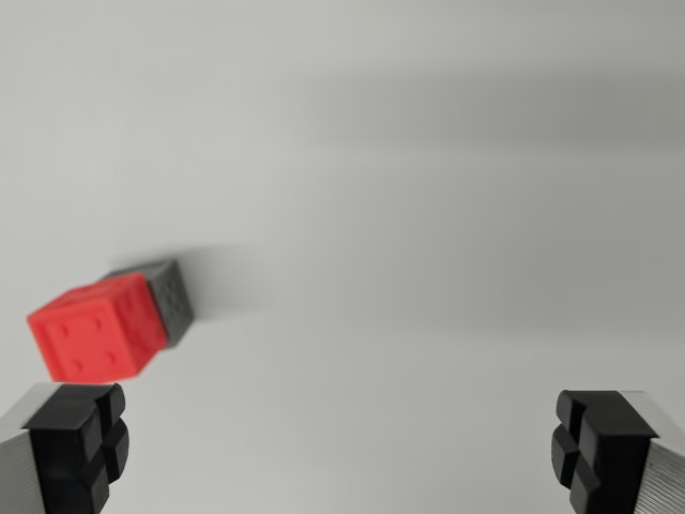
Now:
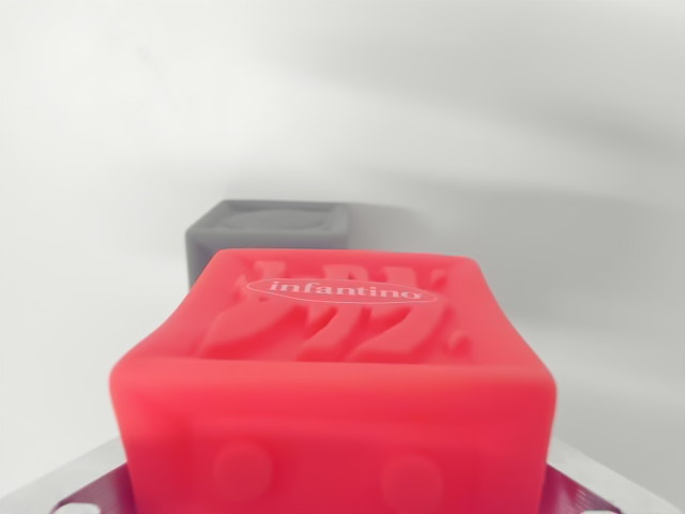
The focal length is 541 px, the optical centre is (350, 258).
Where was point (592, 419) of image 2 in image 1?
[347, 344]
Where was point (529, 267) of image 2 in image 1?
[281, 269]
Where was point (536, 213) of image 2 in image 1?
[274, 241]
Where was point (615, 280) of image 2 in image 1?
[329, 265]
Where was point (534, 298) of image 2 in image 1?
[290, 285]
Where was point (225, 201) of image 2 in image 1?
[111, 272]
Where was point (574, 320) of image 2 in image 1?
[316, 292]
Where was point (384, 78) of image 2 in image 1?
[172, 192]
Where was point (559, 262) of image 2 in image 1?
[296, 263]
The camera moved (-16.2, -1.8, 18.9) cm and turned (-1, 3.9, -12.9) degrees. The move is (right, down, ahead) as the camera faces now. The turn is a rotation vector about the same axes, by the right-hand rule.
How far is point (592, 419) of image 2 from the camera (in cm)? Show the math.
In image 1: (347, 344)
Lens distortion: small
With the camera's turn undone = (347, 344) rotated by (1, -3.9, 12.9) degrees = (292, 328)
Shift in x = 292 − 592 = -300 px
Pixels from centre = 292 − 350 = -58 px
Depth = (focal length × move right − pixels from centre × move ahead) ÷ shift = (541 × (-16.2) − (-58) × 18.9) ÷ (-300) = (-8764.2 − (-1096.2)) ÷ (-300) = -7668 ÷ (-300) = 25.6 cm
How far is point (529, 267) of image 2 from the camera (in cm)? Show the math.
In image 1: (281, 269)
Lens distortion: small
With the camera's turn undone = (281, 269) rotated by (1, -3.9, 12.9) degrees = (244, 240)
Shift in x = 244 − 529 = -285 px
Pixels from centre = 244 − 350 = -106 px
Depth = (focal length × move right − pixels from centre × move ahead) ÷ shift = (541 × (-16.2) − (-106) × 18.9) ÷ (-285) = (-8764.2 − (-2003.4)) ÷ (-285) = -6760.8 ÷ (-285) = 23.7 cm
